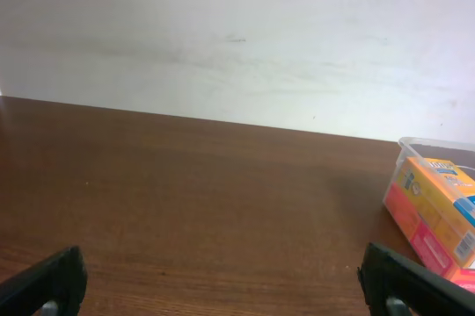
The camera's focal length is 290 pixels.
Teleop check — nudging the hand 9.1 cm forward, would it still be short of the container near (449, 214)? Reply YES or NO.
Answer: YES
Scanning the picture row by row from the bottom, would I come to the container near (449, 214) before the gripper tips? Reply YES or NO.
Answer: NO
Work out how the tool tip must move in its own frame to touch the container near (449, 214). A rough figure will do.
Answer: right 23 cm, then down 11 cm, then forward 17 cm
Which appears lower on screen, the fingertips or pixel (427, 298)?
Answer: pixel (427, 298)
